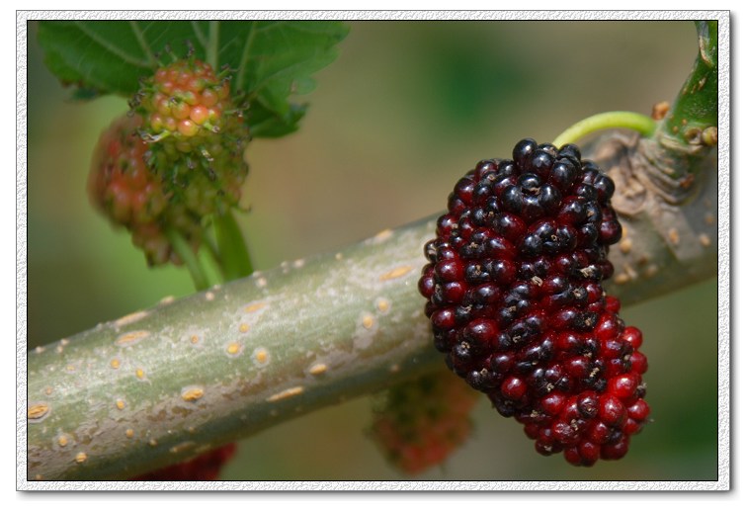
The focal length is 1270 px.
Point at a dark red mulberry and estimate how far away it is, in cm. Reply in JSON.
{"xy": [538, 301], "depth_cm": 9.4}
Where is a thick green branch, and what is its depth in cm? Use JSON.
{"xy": [293, 344], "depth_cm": 10.6}
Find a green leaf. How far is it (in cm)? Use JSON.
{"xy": [219, 44], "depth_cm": 11.1}
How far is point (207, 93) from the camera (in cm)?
10.5
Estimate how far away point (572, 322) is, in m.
0.093
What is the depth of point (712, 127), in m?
0.103
